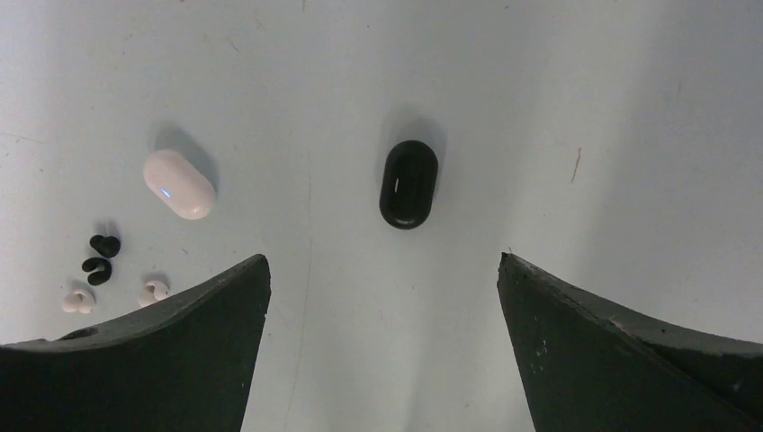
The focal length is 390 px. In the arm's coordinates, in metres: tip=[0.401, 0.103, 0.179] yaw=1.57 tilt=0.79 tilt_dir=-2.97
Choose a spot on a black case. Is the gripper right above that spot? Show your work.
Black case: pixel (408, 184)
Where the gripper would land: (416, 220)
Offset right in the image ≈ -0.006 m
Offset up in the image ≈ 0.026 m
Image right, in the arm's axes = (cos(yaw), sin(yaw)) = (cos(1.57), sin(1.57)) = (0.001, 1.000)
Image up, in the arm's axes = (-sin(yaw), cos(yaw)) = (-1.000, 0.001)
Move = offset right × image right + offset up × image up = -0.006 × (0.001, 1.000) + 0.026 × (-1.000, 0.001) = (-0.026, -0.006) m
Target = tip + move = (0.401, 0.103) + (-0.026, -0.006) = (0.375, 0.097) m
Length of the move = √((-0.026)² + (-0.006)²) = 0.027 m
Lined up (within 0.02 m)? 0.027 ≥ 0.02, so no
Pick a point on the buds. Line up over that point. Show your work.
Buds: pixel (104, 245)
Where the gripper would land: (416, 220)
Offset right in the image ≈ -0.287 m
Offset up in the image ≈ -0.031 m
Image right, in the arm's axes = (cos(yaw), sin(yaw)) = (cos(1.57), sin(1.57)) = (0.001, 1.000)
Image up, in the arm's axes = (-sin(yaw), cos(yaw)) = (-1.000, 0.001)
Move = offset right × image right + offset up × image up = -0.287 × (0.001, 1.000) + (-0.031) × (-1.000, 0.001) = (0.031, -0.287) m
Target = tip + move = (0.401, 0.103) + (0.031, -0.287) = (0.432, -0.184) m
Length of the move = √(0.031² + (-0.287)²) = 0.289 m
Already lined up (within 0.02 m)? 0.289 ≥ 0.02, so no
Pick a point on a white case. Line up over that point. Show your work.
White case: pixel (179, 184)
Where the gripper would land: (416, 220)
Offset right in the image ≈ -0.194 m
Offset up in the image ≈ 0.025 m
Image right, in the arm's axes = (cos(yaw), sin(yaw)) = (cos(1.57), sin(1.57)) = (0.001, 1.000)
Image up, in the arm's axes = (-sin(yaw), cos(yaw)) = (-1.000, 0.001)
Move = offset right × image right + offset up × image up = -0.194 × (0.001, 1.000) + 0.025 × (-1.000, 0.001) = (-0.025, -0.194) m
Target = tip + move = (0.401, 0.103) + (-0.025, -0.194) = (0.376, -0.091) m
Length of the move = √((-0.025)² + (-0.194)²) = 0.196 m
Already lined up (within 0.02 m)? 0.196 ≥ 0.02, so no
